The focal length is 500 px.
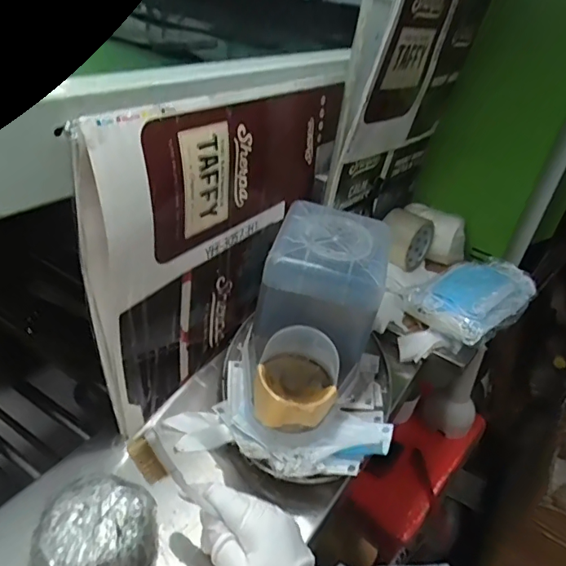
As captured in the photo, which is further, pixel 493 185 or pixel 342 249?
pixel 493 185

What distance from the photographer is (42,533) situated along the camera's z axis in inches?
14.92

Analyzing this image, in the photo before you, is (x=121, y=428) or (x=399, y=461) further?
(x=399, y=461)

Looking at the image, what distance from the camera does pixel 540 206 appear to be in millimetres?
1146

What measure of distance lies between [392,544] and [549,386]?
30.23 inches

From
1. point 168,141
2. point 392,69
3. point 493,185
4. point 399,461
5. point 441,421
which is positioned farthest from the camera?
point 493,185

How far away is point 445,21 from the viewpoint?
672 millimetres

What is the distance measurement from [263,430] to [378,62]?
0.453 meters

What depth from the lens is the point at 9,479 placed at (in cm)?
50.2

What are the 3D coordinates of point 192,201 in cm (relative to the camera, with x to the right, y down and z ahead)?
(-9.1, -8.2, 49.5)

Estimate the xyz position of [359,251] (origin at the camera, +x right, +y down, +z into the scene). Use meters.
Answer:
(0.086, -0.036, 0.562)

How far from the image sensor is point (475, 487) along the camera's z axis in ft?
3.902

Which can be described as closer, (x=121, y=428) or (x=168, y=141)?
(x=168, y=141)

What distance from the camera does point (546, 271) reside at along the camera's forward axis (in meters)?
1.080

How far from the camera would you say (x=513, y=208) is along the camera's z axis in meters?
1.233

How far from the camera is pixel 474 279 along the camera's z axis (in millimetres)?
744

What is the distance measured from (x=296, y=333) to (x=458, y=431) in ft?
1.682

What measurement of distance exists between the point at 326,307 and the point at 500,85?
0.889 m

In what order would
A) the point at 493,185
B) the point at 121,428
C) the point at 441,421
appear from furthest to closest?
the point at 493,185
the point at 441,421
the point at 121,428

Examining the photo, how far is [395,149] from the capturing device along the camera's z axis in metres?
0.801

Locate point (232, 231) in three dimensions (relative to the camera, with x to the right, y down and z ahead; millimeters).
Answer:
(-60, -61, 582)

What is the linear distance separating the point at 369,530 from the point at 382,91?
0.636 metres

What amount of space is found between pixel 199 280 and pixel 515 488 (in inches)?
41.11
